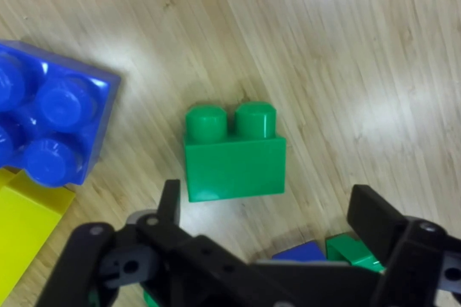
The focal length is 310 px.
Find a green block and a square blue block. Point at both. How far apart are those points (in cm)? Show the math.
Green block: pixel (236, 171), depth ≈ 19.2 cm
Square blue block: pixel (33, 110), depth ≈ 15.8 cm
Gap in the image plane ≈ 11.0 cm
Depth gap = 19.2 - 15.8 = 3.4 cm
Distance = √(gap in the image plane² + depth gap²) = √(11.0² + 3.4²) = 11.5 cm
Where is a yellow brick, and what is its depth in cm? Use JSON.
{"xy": [6, 243], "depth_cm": 19.0}
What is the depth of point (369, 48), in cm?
21.1
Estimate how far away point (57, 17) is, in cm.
18.3
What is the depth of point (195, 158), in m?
0.19
